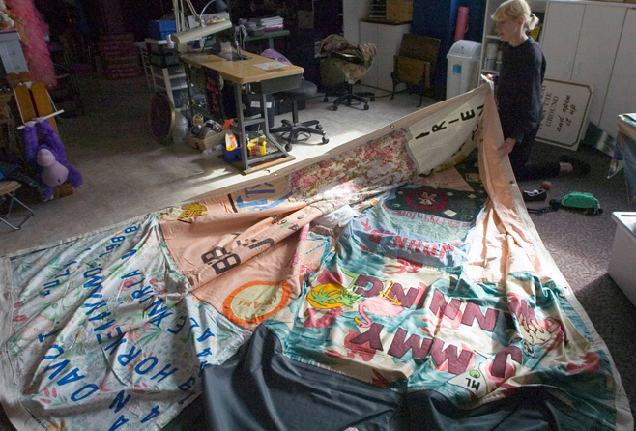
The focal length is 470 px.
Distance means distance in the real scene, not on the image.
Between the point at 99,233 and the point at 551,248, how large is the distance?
2.76m

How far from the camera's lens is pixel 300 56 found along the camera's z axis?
18.7 ft

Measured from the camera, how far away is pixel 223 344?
2.03 m

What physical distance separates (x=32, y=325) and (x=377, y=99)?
460 centimetres

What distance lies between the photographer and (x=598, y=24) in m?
3.87

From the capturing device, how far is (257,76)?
3.50 metres

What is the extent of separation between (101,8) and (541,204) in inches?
288

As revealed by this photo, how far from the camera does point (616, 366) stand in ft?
6.39

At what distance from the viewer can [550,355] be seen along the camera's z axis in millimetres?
1903

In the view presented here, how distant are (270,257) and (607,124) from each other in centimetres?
320

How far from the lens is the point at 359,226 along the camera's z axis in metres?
2.75

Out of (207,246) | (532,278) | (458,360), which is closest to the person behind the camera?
(458,360)

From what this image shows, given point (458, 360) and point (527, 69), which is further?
point (527, 69)

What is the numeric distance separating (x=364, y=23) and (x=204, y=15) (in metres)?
2.60

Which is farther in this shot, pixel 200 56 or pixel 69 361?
pixel 200 56

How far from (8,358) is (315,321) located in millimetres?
1370

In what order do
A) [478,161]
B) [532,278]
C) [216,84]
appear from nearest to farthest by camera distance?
1. [532,278]
2. [478,161]
3. [216,84]

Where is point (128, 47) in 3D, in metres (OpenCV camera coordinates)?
(-3.09, -2.73, 7.57)

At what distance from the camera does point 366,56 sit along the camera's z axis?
5.28 m

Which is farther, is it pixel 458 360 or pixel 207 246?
pixel 207 246

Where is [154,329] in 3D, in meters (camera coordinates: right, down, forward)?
(-0.75, 0.52, 2.13)

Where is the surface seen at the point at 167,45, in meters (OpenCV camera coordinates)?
(-1.42, -1.60, 4.39)

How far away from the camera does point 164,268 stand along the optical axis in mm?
2528
